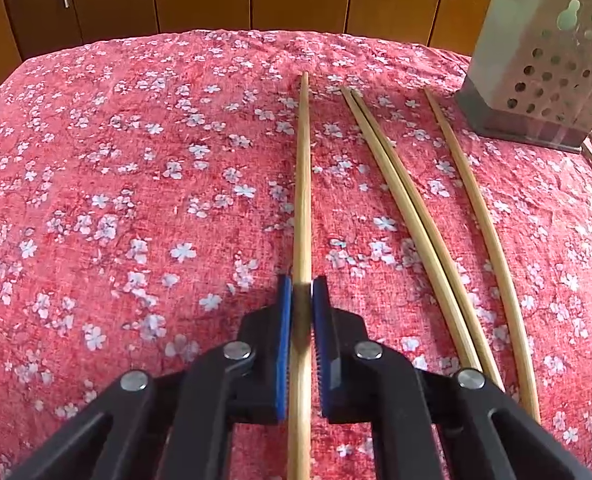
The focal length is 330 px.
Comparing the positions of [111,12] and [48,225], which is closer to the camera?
[48,225]

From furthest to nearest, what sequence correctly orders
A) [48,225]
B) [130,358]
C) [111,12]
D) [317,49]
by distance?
1. [111,12]
2. [317,49]
3. [48,225]
4. [130,358]

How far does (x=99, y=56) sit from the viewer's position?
0.797 feet

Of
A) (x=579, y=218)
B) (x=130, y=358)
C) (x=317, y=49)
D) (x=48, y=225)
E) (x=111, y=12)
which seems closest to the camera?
(x=130, y=358)

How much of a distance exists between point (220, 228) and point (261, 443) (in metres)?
0.093

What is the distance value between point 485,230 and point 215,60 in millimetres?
231

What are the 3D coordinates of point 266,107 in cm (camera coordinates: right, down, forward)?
(-2.0, -8.4, 20.0)

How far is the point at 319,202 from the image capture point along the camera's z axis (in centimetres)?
16.0

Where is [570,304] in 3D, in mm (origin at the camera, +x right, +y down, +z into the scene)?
(145, 39, 130)

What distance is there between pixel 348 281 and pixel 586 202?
201 millimetres

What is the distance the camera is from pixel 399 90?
8.77 inches

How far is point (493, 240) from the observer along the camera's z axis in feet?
0.481

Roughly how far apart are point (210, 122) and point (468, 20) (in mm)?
1452

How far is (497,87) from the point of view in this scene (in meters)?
0.173

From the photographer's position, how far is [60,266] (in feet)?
0.426

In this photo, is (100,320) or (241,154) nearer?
(100,320)

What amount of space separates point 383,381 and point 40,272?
15.5 centimetres

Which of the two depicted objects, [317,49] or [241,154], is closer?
[241,154]

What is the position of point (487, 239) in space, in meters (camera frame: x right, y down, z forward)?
(0.097, 0.002, 0.149)

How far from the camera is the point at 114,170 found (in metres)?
0.165

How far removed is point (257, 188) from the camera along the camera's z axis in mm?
163

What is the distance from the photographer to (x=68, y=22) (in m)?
0.922

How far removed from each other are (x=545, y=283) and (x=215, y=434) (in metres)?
0.168
